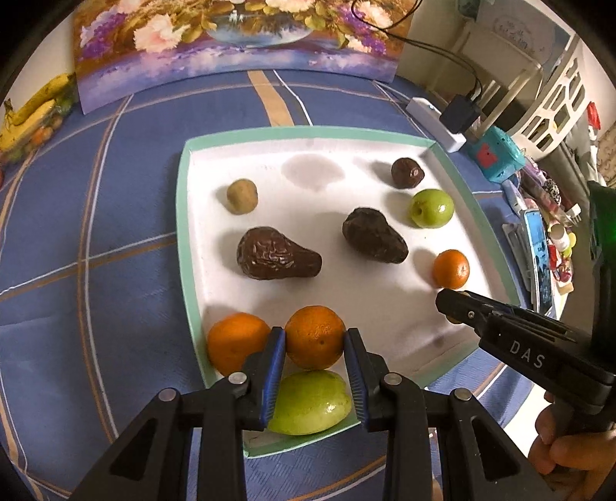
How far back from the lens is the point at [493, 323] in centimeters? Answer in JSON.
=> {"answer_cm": 8.9}
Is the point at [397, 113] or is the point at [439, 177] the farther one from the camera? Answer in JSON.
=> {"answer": "point at [397, 113]"}
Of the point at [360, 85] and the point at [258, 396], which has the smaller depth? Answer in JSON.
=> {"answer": "point at [258, 396]"}
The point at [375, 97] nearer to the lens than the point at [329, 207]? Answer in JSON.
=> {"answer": false}
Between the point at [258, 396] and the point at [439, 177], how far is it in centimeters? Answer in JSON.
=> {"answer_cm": 30.4}
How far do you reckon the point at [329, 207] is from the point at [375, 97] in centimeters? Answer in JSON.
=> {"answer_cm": 28.3}
